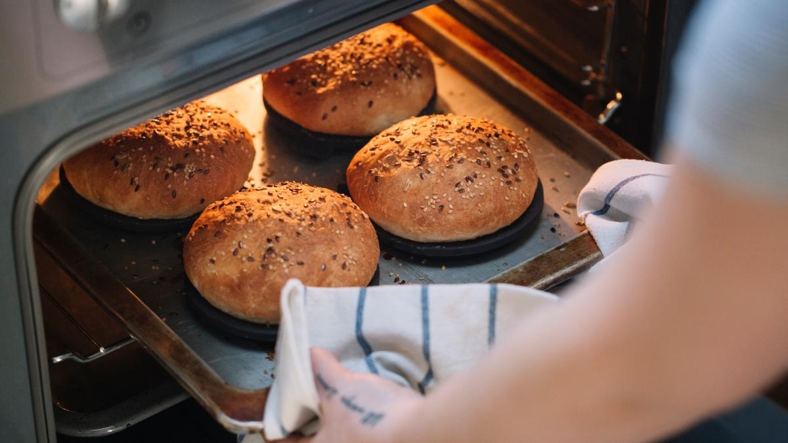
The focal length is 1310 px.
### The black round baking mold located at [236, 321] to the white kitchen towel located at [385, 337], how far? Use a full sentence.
From the black round baking mold located at [236, 321] to the white kitchen towel located at [385, 337] it is 5.1 in.

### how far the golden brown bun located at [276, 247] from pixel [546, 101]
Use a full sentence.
A string stretched from the golden brown bun located at [276, 247] to pixel [546, 101] would measure 11.0 in.

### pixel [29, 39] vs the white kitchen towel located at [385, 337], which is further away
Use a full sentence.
Between pixel [29, 39] and the white kitchen towel located at [385, 337], the greater distance from the camera belongs to the white kitchen towel located at [385, 337].

